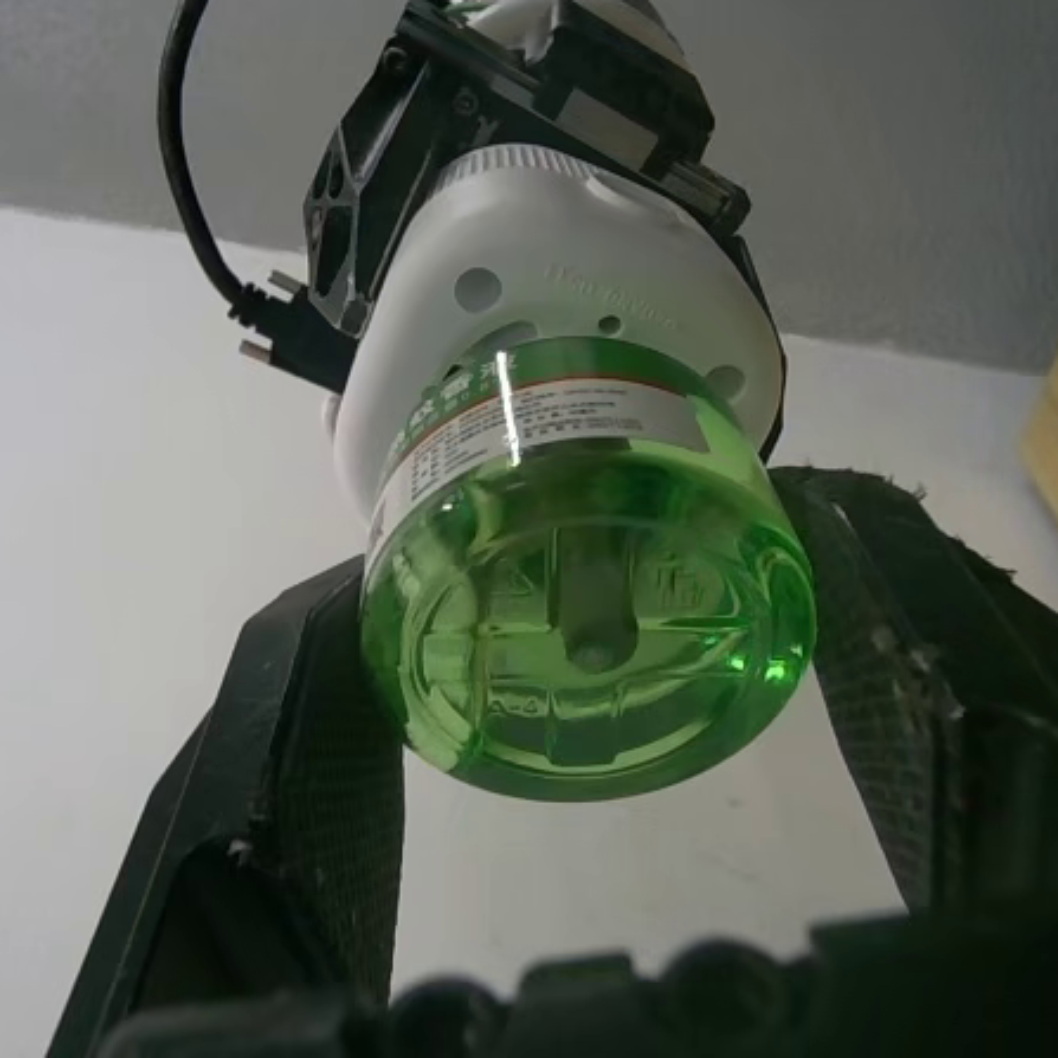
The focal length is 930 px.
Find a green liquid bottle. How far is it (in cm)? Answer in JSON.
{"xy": [592, 614], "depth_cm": 8.4}
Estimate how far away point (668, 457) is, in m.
0.08
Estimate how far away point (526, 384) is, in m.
0.09
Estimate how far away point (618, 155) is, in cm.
15.2
